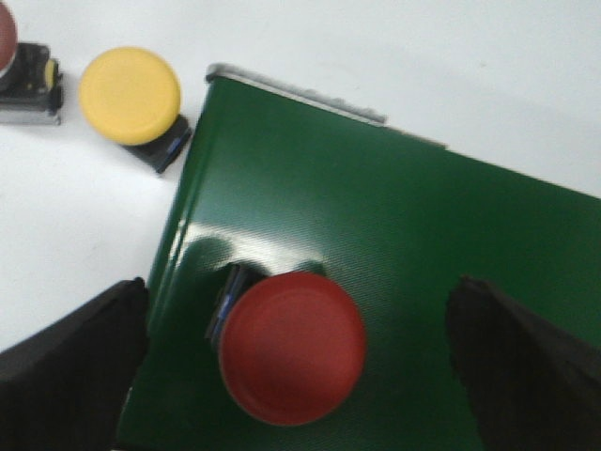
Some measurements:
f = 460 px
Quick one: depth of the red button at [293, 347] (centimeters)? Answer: Roughly 12.9 centimeters.
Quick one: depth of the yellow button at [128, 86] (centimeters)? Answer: Roughly 18.4 centimeters.
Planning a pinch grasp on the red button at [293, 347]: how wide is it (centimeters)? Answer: Roughly 4.2 centimeters.
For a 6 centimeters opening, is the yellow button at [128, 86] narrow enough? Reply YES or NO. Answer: YES.
